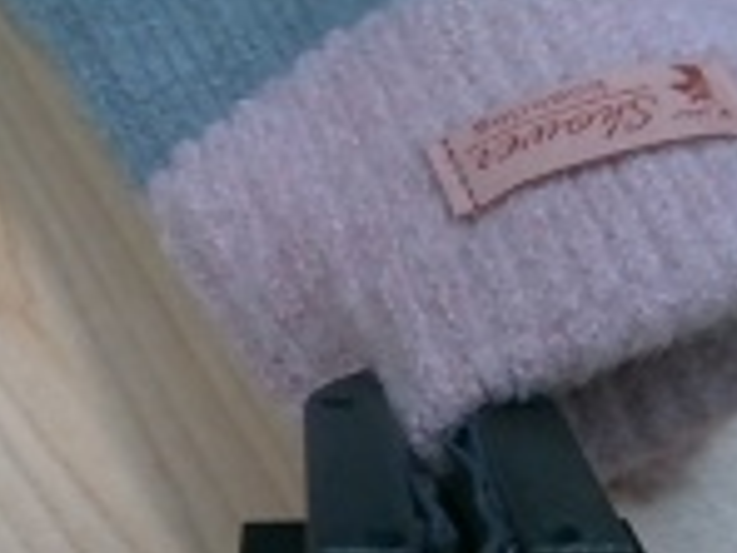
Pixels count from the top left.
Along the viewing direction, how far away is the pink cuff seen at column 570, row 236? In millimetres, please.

95 millimetres

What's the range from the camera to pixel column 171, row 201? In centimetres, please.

11 centimetres

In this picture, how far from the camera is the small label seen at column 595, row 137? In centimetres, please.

12 centimetres

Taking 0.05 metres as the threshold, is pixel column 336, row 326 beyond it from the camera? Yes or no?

Yes

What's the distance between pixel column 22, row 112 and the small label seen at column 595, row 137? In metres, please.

0.08 metres

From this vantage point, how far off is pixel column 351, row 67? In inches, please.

5 inches

